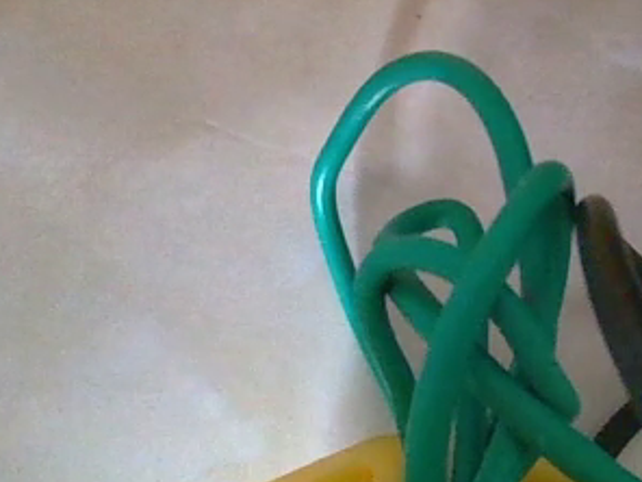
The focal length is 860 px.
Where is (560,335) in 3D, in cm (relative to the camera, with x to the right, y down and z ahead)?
(2.9, 1.1, 10.0)

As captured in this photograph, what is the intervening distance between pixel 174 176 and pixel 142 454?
33 mm

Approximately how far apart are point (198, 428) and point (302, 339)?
0.60 inches

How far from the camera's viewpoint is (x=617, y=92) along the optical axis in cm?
10.6

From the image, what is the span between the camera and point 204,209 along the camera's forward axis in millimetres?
107

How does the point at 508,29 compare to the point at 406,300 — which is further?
the point at 508,29

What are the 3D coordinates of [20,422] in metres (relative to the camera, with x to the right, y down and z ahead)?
(-0.034, 0.020, 0.104)

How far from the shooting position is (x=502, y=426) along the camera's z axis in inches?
2.59

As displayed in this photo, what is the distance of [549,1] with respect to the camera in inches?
4.28

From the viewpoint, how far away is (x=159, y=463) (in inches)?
4.00

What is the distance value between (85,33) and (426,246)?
6.4cm

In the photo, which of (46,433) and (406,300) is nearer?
(406,300)

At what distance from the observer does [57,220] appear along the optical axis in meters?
0.108

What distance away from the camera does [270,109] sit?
109 mm

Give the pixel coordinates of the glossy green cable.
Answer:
[454,302]

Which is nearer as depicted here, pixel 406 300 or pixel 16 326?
pixel 406 300

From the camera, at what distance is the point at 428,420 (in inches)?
2.54

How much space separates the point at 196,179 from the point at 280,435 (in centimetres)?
3.2
